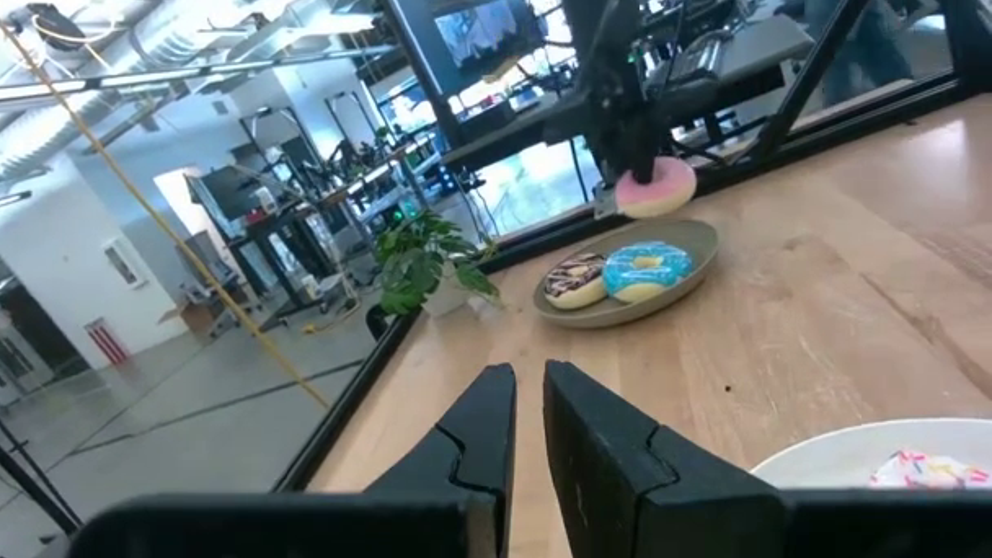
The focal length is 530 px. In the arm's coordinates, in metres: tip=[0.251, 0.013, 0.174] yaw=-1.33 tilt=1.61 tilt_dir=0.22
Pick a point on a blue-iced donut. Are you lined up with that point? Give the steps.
Blue-iced donut: pixel (650, 266)
Where the gripper would land if it went straight down: below the image
Offset right in the image ≈ 0.105 m
Offset up in the image ≈ 0.376 m
Image right, in the arm's axes = (cos(yaw), sin(yaw)) = (cos(-1.33), sin(-1.33)) = (0.238, -0.971)
Image up, in the arm's axes = (-sin(yaw), cos(yaw)) = (0.971, 0.238)
Move = offset right × image right + offset up × image up = 0.105 × (0.238, -0.971) + 0.376 × (0.971, 0.238) = (0.390, -0.012) m
Goal = tip + move = (0.251, 0.013) + (0.390, -0.012) = (0.641, 0.001) m
Length of the move = √(0.390² + (-0.012)²) = 0.390 m
Lined up (within 0.02 m)? 0.390 ≥ 0.02, so no
